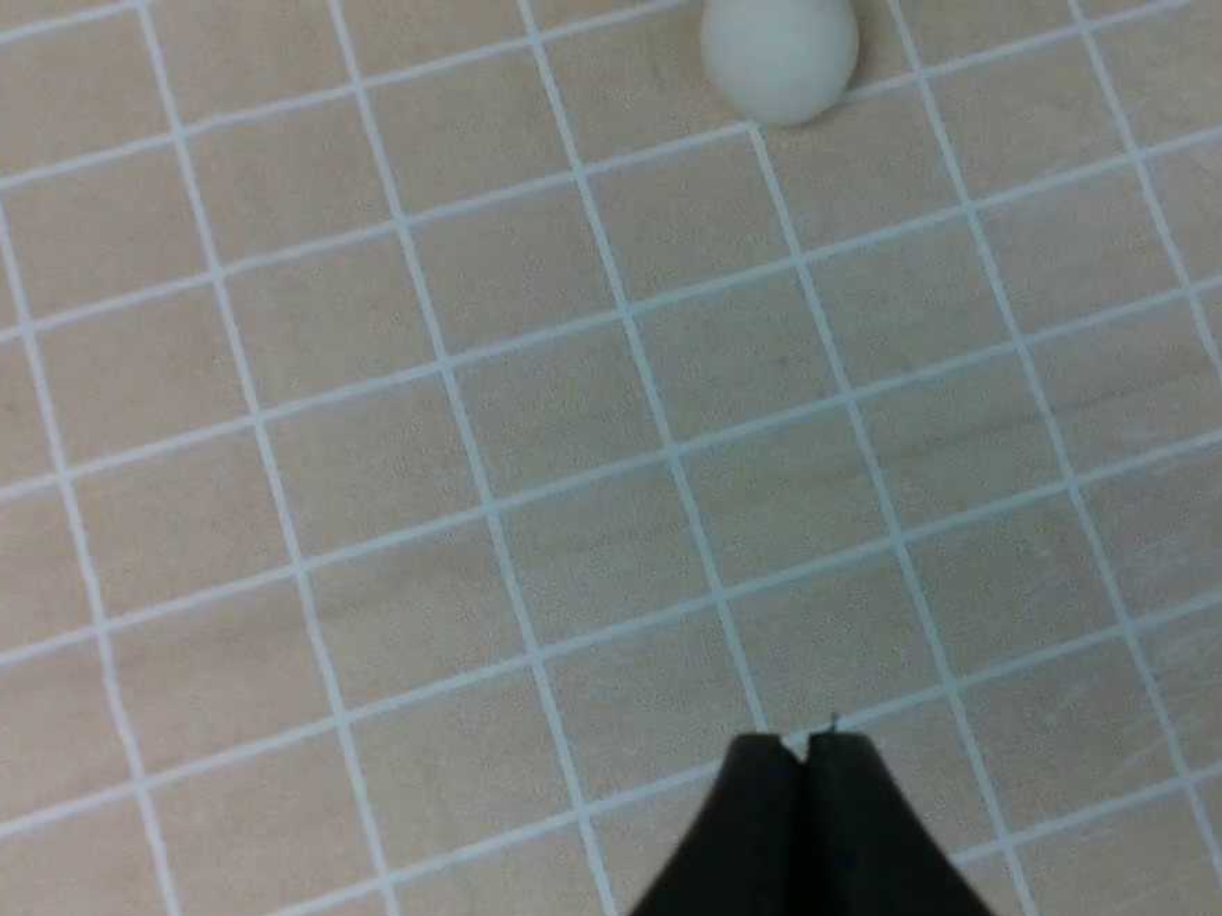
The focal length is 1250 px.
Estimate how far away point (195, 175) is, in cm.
32.3
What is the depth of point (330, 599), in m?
0.306
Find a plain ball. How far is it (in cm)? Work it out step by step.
Position in the image: (776, 43)
Edge pixels: (704, 63), (855, 63)
Apparent size = 855 - 704 = 151 px
Actual size ≈ 3.8 cm
Distance = focal length * actual size / apparent size = 1250 * 3.8 / 151 = 31.5 cm
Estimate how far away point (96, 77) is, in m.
0.326
